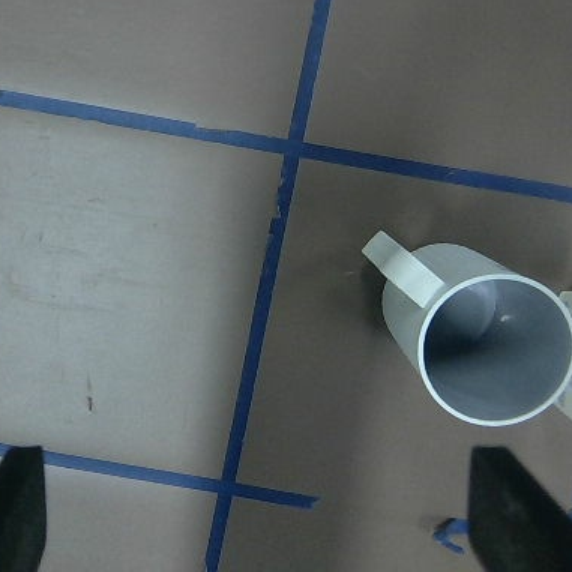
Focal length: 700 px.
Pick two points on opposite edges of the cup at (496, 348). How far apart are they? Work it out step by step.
Physical size ≈ 11.6 cm
Endpoints: (383, 292), (566, 384)
Size in the image = √((566 − 383)² + (384 − 292)²) = 205 px
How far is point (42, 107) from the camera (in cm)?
44.5
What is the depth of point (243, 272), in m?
0.458
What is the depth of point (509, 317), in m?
0.431
